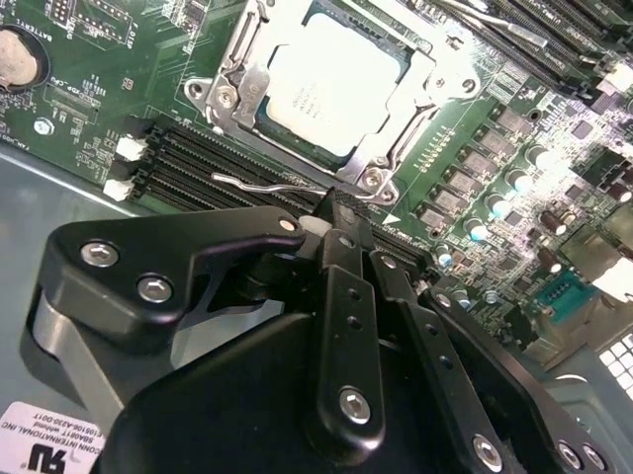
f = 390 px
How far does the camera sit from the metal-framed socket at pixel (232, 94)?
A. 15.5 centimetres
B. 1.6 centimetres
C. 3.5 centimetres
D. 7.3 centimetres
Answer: A
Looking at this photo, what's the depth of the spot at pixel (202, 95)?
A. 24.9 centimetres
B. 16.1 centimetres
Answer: B
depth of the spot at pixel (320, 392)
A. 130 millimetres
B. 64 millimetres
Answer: B
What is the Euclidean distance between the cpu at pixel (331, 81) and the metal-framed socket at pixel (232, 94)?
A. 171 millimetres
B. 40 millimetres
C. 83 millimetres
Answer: B
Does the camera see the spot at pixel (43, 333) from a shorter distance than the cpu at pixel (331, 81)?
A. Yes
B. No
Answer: A
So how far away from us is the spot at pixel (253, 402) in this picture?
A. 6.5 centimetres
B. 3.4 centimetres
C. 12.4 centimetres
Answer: A
